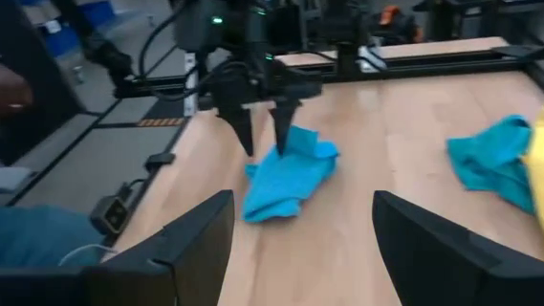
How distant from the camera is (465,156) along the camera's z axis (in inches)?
17.91

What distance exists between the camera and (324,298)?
0.360 metres

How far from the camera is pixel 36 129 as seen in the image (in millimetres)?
2421

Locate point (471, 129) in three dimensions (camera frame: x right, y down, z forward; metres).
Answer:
(0.348, -0.041, 0.529)

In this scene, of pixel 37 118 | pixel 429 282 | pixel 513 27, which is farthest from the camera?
pixel 37 118

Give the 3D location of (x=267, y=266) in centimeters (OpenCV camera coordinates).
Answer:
(-0.6, 14.6, 40.3)

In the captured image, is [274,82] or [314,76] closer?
[274,82]

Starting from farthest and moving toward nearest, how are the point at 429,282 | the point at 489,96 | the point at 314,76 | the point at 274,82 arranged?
the point at 314,76, the point at 489,96, the point at 274,82, the point at 429,282

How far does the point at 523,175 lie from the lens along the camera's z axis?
403mm

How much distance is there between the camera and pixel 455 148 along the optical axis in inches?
18.91

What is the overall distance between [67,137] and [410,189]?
270.1 centimetres

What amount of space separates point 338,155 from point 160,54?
3360mm

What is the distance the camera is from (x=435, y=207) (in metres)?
0.425

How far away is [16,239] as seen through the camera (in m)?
0.784

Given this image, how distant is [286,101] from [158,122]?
85.63 inches

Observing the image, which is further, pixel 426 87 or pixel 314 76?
pixel 314 76

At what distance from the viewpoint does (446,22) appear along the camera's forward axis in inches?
79.53

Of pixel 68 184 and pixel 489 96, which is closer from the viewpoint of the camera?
pixel 489 96

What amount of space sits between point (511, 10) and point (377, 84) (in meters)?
1.787

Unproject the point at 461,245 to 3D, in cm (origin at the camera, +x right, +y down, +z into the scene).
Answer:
(4.2, 2.0, 6.7)

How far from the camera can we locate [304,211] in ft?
1.508

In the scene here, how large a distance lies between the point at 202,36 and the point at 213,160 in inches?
11.15

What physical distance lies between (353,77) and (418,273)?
687mm
